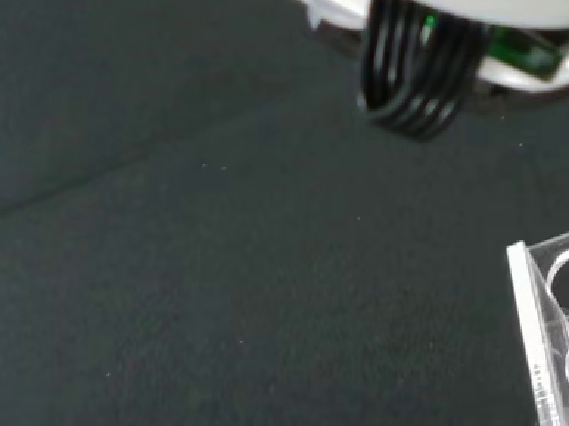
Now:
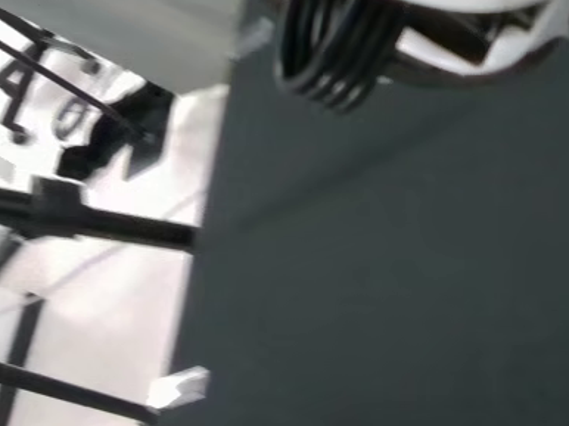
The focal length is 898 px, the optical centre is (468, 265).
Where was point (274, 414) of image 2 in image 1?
out of view
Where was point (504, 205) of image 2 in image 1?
[224, 228]
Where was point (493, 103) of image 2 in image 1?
[220, 121]
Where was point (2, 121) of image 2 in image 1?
out of view
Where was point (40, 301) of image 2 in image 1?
out of view
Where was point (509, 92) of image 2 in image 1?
[240, 109]
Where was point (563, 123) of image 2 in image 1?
[297, 142]
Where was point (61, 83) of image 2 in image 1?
out of view
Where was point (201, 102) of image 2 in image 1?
out of view
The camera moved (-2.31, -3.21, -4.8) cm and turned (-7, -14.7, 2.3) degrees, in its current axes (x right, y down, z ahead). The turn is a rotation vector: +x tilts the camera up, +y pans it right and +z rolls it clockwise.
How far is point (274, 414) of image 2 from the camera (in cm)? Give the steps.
Same point in image 1: out of view, so can't triangulate
Depth by eye: about 47.9 cm
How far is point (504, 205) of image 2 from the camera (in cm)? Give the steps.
Same point in image 1: (224, 228)
Lens distortion: small
Corrected for the turn = (224, 228) rotated by (7, 14.7, -2.3) degrees = (455, 125)
Disparity in y = 125 - 205 = -80 px
Pixels from centre = 125 - 265 = -140 px
Depth = (focal length * move down - pixels from centre * move ahead) / disparity = (898 * (-3.21) - (-140) * (-4.8)) / (-80) = (-2882.58 - 672) / (-80) = -3554.58 / (-80) = 44.4 cm
